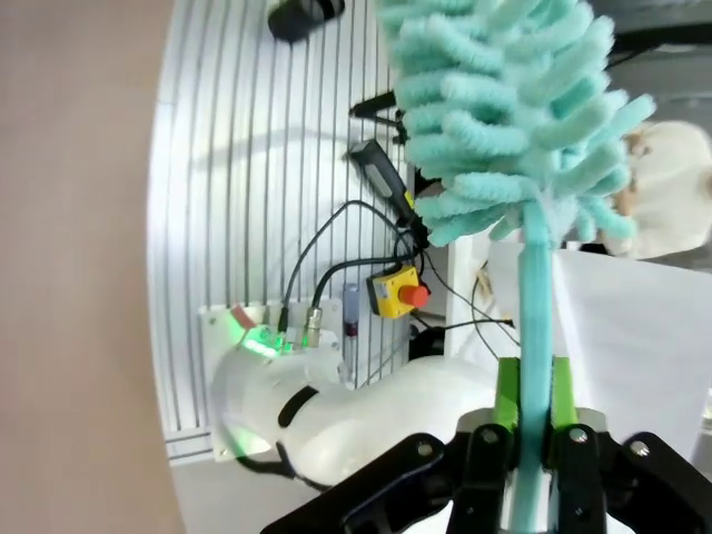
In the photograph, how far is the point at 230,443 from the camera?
1.649ft

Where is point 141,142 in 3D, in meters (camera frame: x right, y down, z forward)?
(-0.223, -0.145, 0.343)

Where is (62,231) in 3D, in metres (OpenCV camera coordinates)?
(-0.272, -0.050, 0.289)

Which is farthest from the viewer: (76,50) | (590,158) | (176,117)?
(176,117)

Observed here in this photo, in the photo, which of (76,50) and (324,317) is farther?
(324,317)

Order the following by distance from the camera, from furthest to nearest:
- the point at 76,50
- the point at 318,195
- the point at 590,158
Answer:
the point at 318,195
the point at 76,50
the point at 590,158

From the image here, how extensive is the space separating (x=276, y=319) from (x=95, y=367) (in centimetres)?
27.6

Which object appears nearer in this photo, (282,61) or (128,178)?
(128,178)

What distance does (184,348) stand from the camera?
47.0 cm

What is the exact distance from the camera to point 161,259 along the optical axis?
437 millimetres

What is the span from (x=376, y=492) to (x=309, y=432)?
288 millimetres

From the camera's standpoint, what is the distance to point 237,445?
1.674ft

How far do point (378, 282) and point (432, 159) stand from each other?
0.52 meters

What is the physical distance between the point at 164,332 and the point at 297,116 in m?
0.36

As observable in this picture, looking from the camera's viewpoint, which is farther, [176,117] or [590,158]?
[176,117]

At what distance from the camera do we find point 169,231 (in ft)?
1.44

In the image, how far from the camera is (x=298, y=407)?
388mm

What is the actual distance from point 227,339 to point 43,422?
269mm

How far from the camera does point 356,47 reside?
609 mm

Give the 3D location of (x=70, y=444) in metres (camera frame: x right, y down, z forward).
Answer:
(-0.272, 0.145, 0.282)

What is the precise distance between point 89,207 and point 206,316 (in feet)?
0.72

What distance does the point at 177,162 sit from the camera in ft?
1.43

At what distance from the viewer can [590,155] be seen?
111 millimetres
